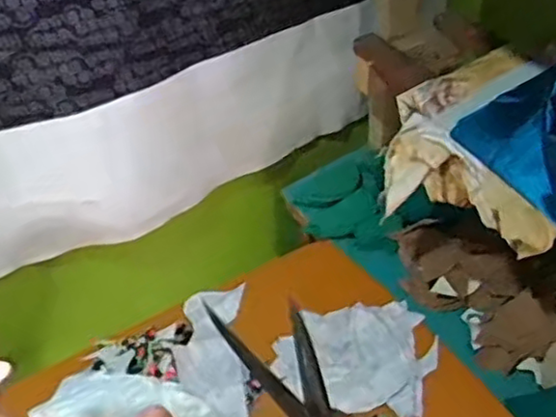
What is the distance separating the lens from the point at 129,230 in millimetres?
998

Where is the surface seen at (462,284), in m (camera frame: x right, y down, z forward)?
(0.261, 0.107, 0.912)

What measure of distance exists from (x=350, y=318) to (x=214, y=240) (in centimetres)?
50.4

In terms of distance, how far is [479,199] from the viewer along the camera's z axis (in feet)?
2.349

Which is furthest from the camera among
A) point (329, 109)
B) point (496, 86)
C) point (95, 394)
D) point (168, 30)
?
point (329, 109)

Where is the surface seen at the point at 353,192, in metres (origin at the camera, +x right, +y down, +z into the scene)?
(0.125, -0.026, 1.072)

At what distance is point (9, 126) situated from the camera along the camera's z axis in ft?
2.724

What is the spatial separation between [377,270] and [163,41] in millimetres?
431

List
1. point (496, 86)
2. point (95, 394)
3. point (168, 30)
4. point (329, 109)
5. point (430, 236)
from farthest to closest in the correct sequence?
point (329, 109) → point (430, 236) → point (168, 30) → point (496, 86) → point (95, 394)

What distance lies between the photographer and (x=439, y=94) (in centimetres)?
75.9

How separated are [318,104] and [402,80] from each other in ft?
0.640

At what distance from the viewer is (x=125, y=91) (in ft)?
2.870

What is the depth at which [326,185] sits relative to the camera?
3.583 feet

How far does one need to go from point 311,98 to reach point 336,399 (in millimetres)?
548

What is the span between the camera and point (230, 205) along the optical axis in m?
1.226

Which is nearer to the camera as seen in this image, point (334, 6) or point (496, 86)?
point (496, 86)

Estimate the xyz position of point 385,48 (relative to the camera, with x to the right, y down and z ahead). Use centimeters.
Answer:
(15.4, -22.7, 93.7)

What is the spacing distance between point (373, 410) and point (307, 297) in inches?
10.58

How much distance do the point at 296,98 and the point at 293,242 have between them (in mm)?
292

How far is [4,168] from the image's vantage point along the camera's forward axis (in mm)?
871

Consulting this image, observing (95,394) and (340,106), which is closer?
(95,394)

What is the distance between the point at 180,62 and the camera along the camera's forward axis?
2.943 ft

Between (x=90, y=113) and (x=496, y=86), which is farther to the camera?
(x=90, y=113)
